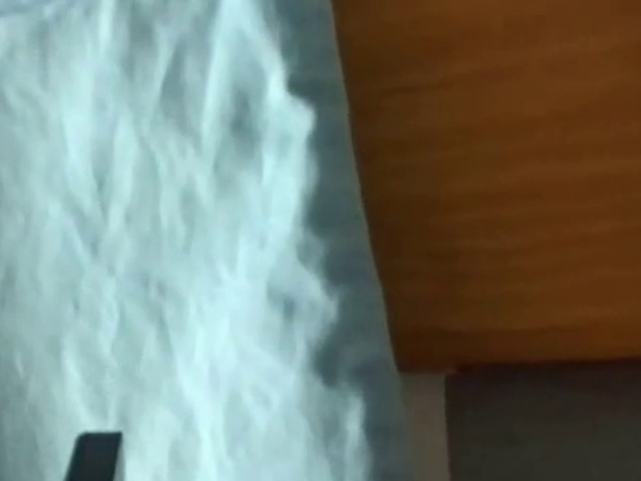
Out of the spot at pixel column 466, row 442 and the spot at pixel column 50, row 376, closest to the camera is the spot at pixel column 50, row 376.
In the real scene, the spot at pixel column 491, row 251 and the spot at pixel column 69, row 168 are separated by 4.0 inches, point to point.
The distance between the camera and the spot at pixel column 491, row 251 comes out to 9.7 inches.
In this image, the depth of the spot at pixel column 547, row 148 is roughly 9.7 inches.
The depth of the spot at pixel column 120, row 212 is 8.6 inches.
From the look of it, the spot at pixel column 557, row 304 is 9.6 inches from the camera.
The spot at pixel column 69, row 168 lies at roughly 8.7 inches from the camera.
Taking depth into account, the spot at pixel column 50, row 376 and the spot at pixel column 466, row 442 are 4.4 inches apart.
